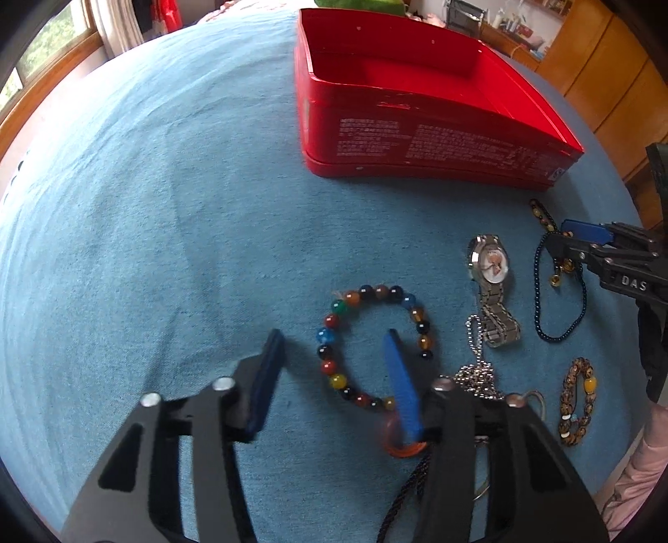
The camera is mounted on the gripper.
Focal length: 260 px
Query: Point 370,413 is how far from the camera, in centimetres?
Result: 12 centimetres
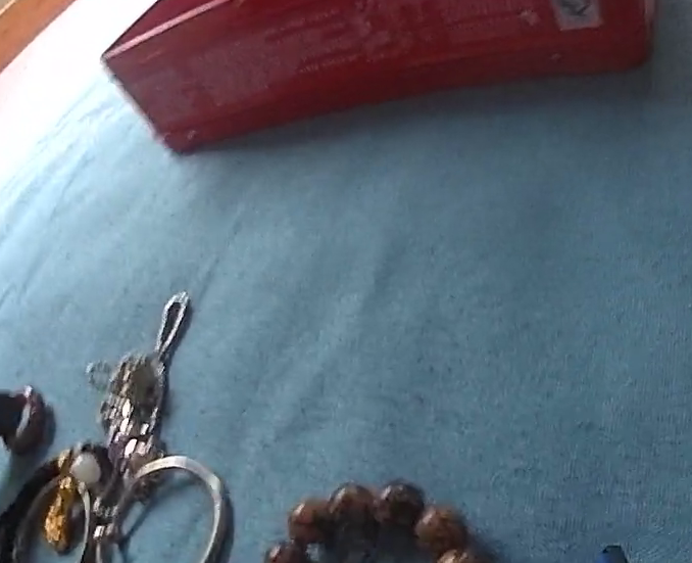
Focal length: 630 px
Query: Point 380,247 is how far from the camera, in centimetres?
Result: 20 centimetres
